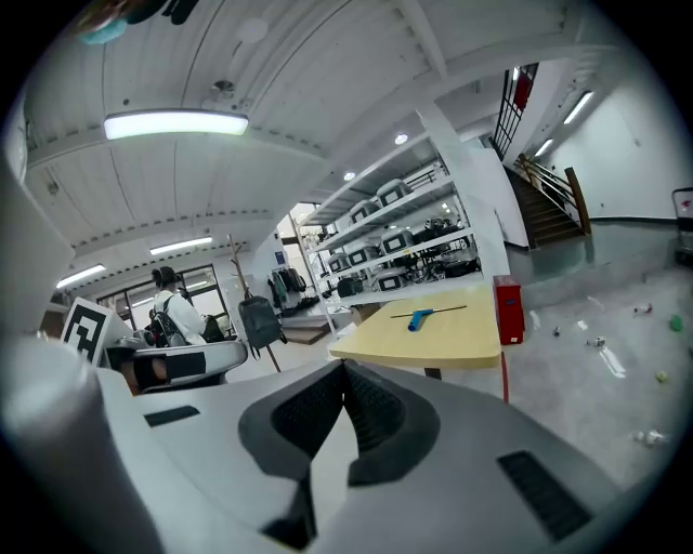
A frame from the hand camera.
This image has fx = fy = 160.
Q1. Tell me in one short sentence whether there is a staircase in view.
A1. Yes, there is a staircase at the upper right.

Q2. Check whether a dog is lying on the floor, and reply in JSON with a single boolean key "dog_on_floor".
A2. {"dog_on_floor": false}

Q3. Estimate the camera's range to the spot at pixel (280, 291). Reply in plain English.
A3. 4.74 m.

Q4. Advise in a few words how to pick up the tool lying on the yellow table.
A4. Grip it by the blue handle.

